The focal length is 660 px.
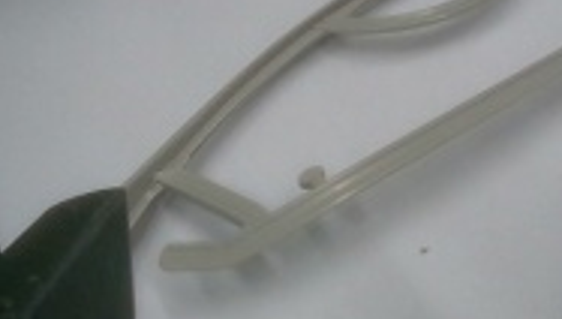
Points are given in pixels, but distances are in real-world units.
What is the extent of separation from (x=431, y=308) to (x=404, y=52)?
0.408ft

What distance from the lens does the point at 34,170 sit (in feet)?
0.908

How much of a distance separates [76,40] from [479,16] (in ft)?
0.636

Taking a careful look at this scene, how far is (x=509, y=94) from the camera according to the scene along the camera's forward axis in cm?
25.7

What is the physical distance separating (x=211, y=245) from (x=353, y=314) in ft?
0.173

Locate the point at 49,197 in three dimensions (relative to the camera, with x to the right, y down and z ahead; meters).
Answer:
(-0.094, 0.015, 0.267)

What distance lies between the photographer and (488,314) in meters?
0.212

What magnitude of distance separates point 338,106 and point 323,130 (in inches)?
0.58

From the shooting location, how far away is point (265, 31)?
0.314 metres

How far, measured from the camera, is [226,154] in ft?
0.882

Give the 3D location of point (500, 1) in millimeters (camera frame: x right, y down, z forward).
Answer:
(103, -74, 306)

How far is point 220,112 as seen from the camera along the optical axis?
276 millimetres

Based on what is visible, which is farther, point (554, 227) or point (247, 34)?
point (247, 34)

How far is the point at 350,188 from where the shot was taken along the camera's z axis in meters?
0.231

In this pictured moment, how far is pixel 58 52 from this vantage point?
0.323 m

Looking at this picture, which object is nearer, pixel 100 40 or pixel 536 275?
pixel 536 275

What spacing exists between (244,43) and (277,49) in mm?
23

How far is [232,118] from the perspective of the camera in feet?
0.922

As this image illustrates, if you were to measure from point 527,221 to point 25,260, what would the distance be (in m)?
0.196

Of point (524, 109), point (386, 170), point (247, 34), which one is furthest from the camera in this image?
point (247, 34)

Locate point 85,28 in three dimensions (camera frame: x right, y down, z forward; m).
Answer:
(-0.097, -0.065, 0.331)

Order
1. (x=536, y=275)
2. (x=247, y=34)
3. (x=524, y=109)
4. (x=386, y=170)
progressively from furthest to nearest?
1. (x=247, y=34)
2. (x=524, y=109)
3. (x=386, y=170)
4. (x=536, y=275)

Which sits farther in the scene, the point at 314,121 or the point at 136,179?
the point at 314,121
